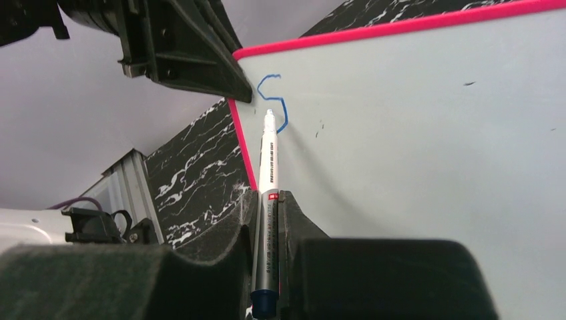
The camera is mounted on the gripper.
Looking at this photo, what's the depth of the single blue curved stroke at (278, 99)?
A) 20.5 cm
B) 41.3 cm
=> A) 20.5 cm
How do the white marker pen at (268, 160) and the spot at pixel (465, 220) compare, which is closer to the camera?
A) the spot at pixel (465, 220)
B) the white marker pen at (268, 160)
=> B) the white marker pen at (268, 160)
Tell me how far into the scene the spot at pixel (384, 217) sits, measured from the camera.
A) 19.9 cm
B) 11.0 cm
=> A) 19.9 cm
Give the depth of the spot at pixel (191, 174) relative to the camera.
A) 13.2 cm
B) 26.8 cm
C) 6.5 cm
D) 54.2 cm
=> D) 54.2 cm
